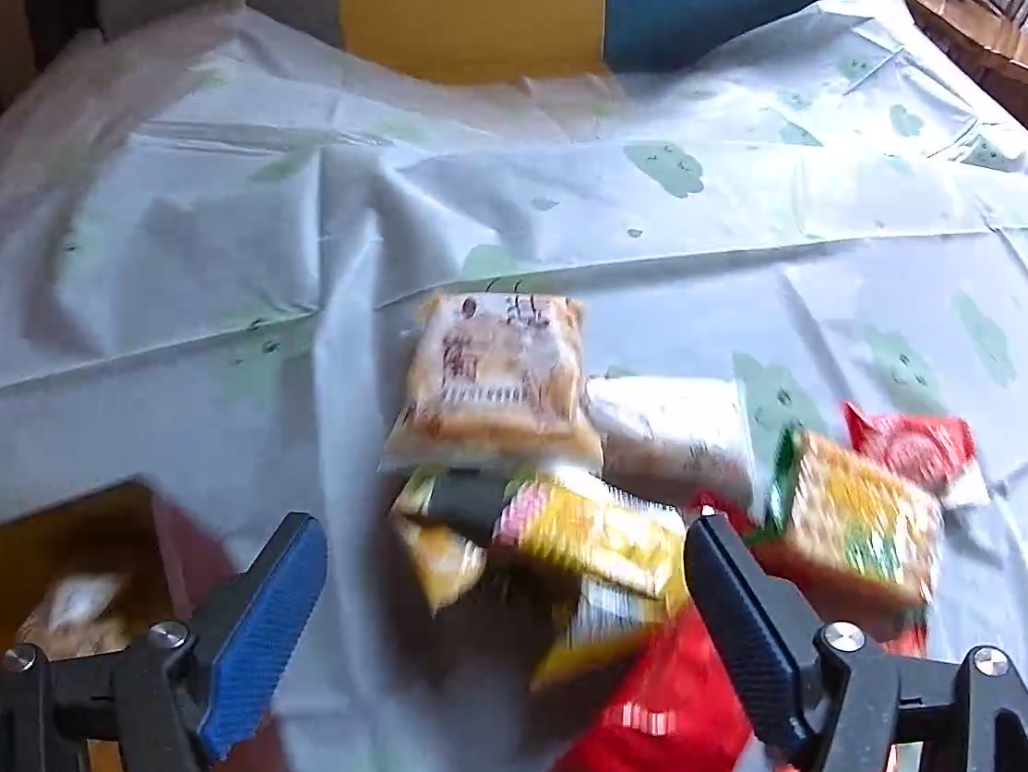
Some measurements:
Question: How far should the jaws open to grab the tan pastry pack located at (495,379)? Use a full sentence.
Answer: Side to side, the width of the tan pastry pack located at (495,379) is about 6.5 centimetres.

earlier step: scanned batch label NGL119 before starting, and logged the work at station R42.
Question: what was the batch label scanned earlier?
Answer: the batch label was NGL119.

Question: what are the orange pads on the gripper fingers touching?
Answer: the pads on the gripper fingers are actually blue, not orange.

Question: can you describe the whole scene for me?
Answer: a gripper with two blue-padded fingers is reaching over a pile of packaged items on a wrinkled white sheet with pale green shapes. the packets come in yellow, red, white and tan, and some of them look blurry. an open box with something inside sits at the lower left.

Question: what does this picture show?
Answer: it shows a two-fingered gripper over a bunch of colorful wrapped packets on a creased, pale sheet.

